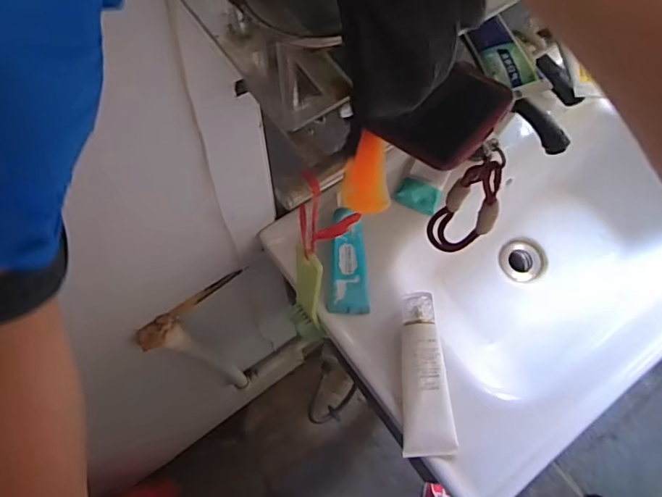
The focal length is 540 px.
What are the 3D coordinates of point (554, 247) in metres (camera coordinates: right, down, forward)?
(0.328, -0.002, 0.786)

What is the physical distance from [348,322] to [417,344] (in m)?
0.083

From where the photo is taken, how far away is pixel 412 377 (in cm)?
57.2

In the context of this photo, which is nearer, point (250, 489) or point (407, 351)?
point (407, 351)

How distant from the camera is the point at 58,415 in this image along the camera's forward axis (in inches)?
10.58

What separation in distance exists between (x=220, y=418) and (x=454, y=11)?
1.228 meters

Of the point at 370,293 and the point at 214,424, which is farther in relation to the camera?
the point at 214,424

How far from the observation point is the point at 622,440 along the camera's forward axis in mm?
1346

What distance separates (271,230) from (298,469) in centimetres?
91.7

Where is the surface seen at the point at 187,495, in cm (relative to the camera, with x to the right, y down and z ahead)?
(-33.6, 57.6, 125.3)

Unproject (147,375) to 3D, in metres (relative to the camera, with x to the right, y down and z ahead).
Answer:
(-0.410, 0.284, 1.197)

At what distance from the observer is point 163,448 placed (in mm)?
1231

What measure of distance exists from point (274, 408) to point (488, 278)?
31.68 inches

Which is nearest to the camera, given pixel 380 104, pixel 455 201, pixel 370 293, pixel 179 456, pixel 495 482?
pixel 380 104

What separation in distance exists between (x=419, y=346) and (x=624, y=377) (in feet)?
0.785

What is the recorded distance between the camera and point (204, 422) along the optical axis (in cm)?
128.5

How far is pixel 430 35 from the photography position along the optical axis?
0.246m

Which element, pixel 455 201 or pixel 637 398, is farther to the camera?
pixel 637 398

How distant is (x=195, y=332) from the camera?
0.894m

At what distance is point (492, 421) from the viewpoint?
0.601m

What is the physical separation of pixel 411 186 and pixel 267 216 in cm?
18.3

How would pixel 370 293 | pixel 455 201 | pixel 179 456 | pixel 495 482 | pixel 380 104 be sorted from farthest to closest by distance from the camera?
1. pixel 179 456
2. pixel 370 293
3. pixel 495 482
4. pixel 455 201
5. pixel 380 104

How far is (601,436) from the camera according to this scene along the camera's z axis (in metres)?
1.364
